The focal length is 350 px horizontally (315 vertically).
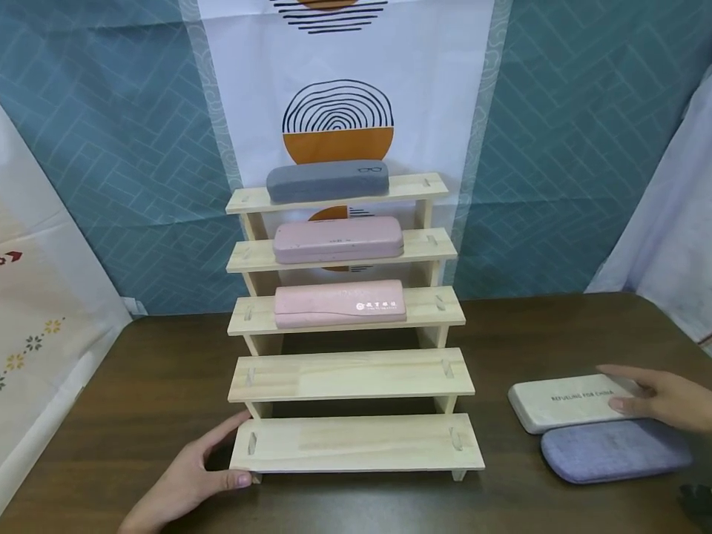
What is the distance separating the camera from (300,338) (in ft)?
2.060

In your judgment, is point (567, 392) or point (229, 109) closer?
point (229, 109)

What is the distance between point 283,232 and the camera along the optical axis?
46.0cm

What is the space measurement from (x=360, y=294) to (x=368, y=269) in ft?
0.710

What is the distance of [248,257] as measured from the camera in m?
0.463

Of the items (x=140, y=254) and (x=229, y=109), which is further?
(x=140, y=254)

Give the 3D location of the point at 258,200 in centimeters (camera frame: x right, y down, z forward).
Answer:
(-13.8, -10.5, 48.6)

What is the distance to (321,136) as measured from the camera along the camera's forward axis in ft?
1.589

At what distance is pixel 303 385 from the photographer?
43.3 cm

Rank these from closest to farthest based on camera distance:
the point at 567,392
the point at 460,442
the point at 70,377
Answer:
the point at 460,442
the point at 567,392
the point at 70,377

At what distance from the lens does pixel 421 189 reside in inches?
18.68

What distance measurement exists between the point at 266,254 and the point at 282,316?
0.100 m

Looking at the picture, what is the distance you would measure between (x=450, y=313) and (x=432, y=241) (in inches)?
4.17

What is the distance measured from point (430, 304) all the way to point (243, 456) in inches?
12.32

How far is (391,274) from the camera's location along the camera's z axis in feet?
2.135

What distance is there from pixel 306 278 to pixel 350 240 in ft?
0.780

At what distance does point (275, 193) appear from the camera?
441mm

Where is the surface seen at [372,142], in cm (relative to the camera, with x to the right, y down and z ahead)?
(2.3, -19.3, 49.4)

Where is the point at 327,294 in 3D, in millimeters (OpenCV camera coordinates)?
(-36, 38, 437)

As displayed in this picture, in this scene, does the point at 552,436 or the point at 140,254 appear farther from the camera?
the point at 140,254

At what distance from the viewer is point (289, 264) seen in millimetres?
448

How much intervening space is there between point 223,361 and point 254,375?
0.170m

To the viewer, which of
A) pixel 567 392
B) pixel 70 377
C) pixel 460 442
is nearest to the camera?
pixel 460 442
